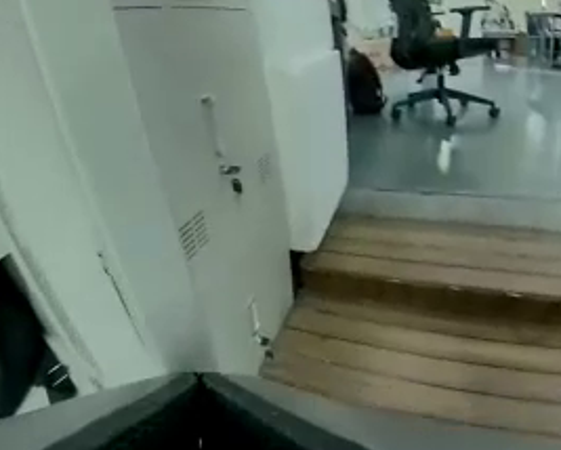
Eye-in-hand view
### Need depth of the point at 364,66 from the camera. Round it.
Depth: 2.17 meters.

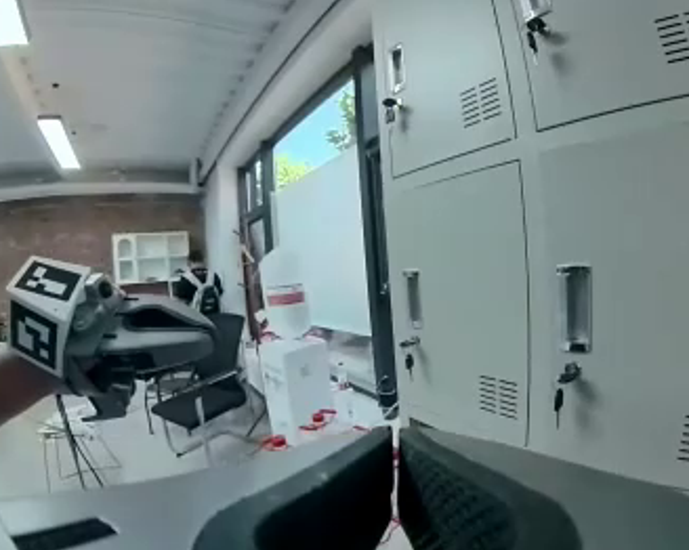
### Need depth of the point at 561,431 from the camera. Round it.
Depth: 0.35 meters.

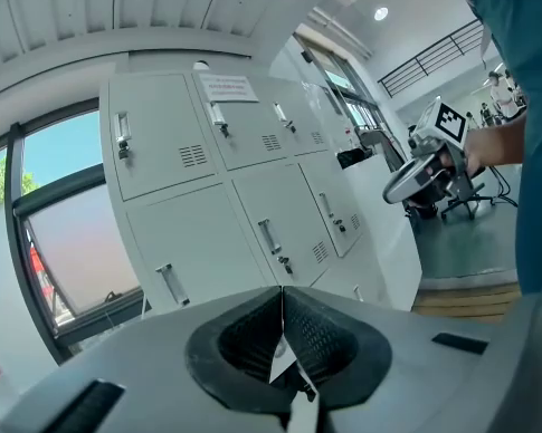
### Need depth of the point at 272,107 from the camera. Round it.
Depth: 0.66 meters.

